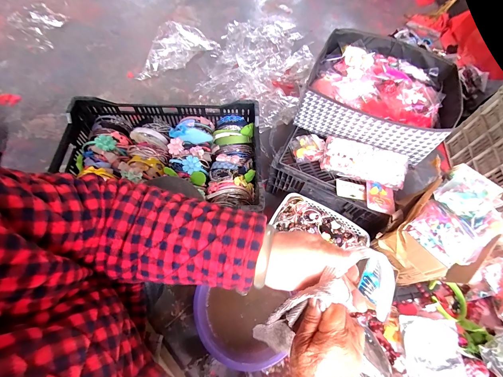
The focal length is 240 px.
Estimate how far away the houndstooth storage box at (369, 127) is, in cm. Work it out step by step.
Edges: (311, 71), (458, 120)
Real span ≈ 48.7 cm
Apparent span = √((458 - 311)² + (120 - 71)²) = 155 px
Distance = focal length × real span / apparent span = 240 × 48.7 / 155 = 75.4 cm
